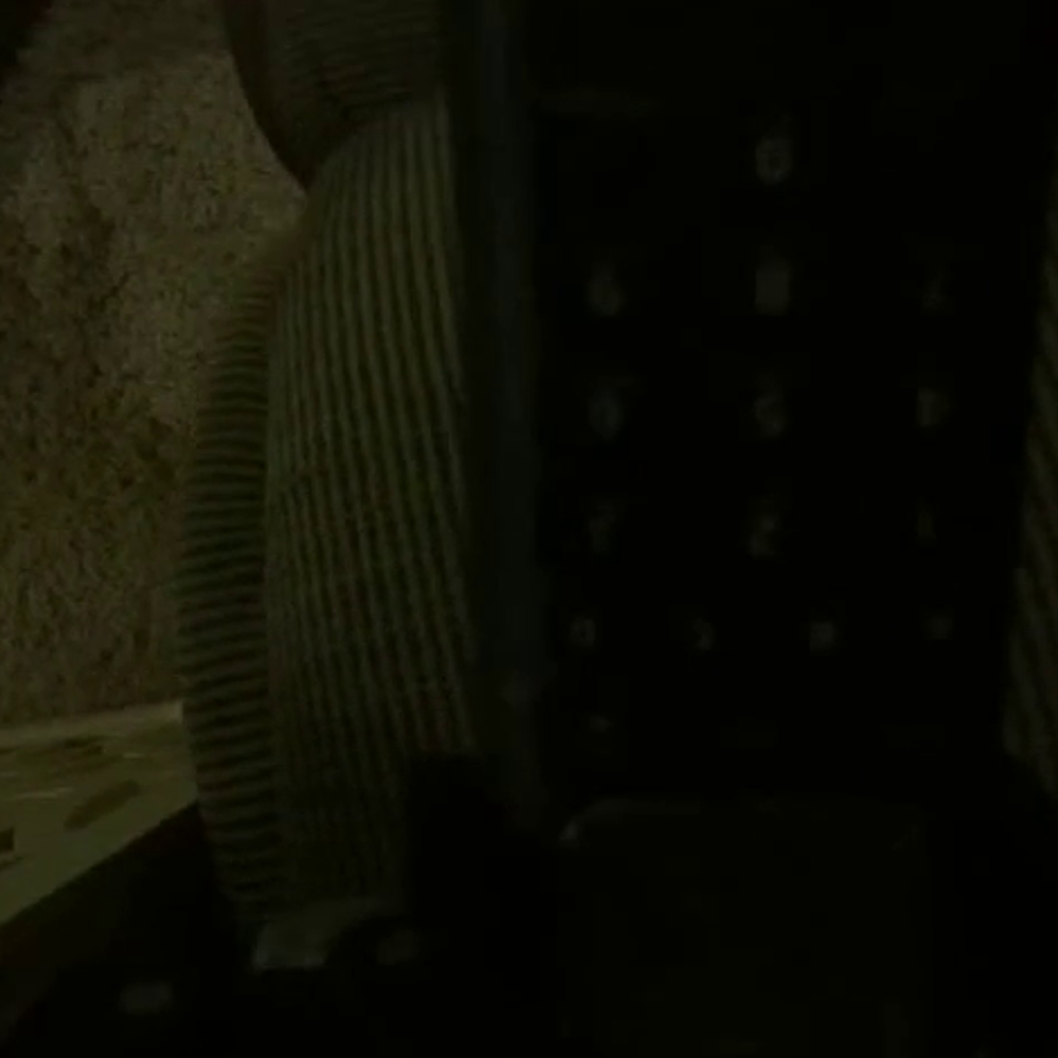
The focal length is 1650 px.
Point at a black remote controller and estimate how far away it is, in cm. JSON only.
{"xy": [759, 23], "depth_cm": 12.5}
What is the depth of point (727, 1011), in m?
0.144
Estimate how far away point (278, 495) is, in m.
0.394
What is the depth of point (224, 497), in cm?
42.7
